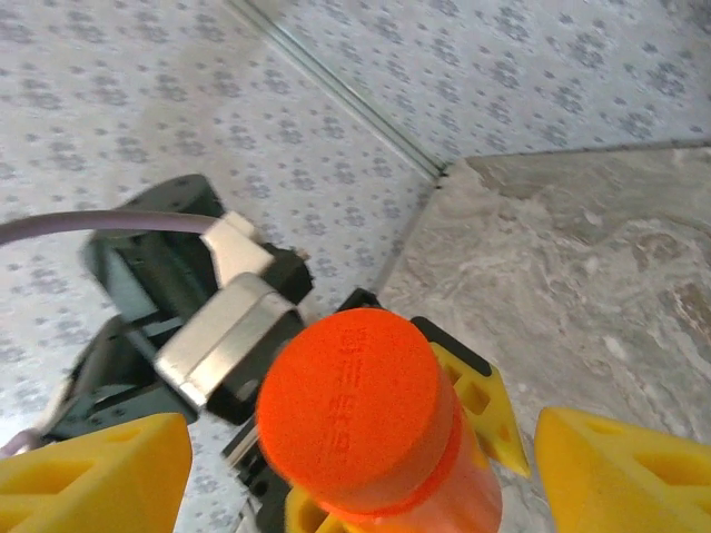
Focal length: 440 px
Can you tell how far pixel column 323, row 405 is from the camera? In centimetres, please. A rough figure will do. Number only.
Answer: 8
Can you tell how far pixel column 692, row 328 is from the camera? In centimetres, please. A rough figure will do. Number only.
Answer: 41
Can you tell how far pixel column 145, row 462 is from the camera? In centimetres, please. A rough figure will do. Number only.
Answer: 8
Can you tell how far pixel column 694, row 284 is from the camera? In centimetres, please. A rough figure will do. Number only.
Answer: 43
